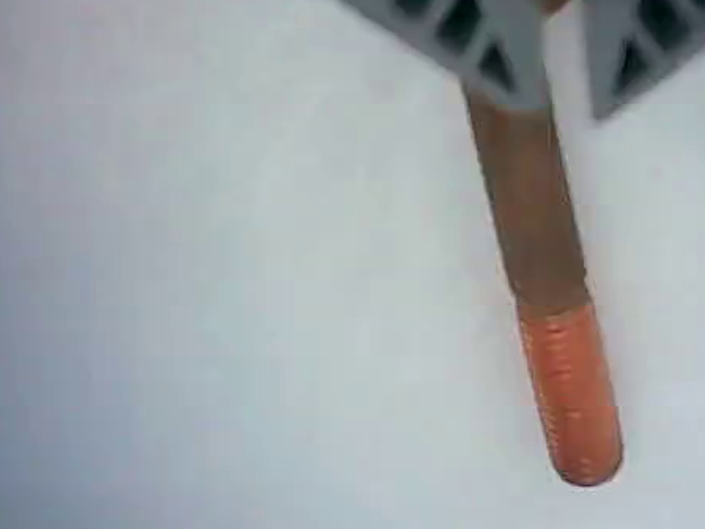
The camera sees the spot at pixel 262,199 at a depth of 19 centimetres.
The spot at pixel 197,218 lies at roughly 19 centimetres from the camera.
The range from the camera to the spot at pixel 145,85 is 21 centimetres.
Looking at the spot at pixel 638,173 and the spot at pixel 54,406, what sits nearer the lens is the spot at pixel 54,406.
In this image, the depth of the spot at pixel 625,265 is roughly 19 centimetres.
Between the spot at pixel 625,265 and the spot at pixel 262,199, the distance is 10 centimetres.
The spot at pixel 197,218 and the spot at pixel 54,406 sit about 6 centimetres from each other.
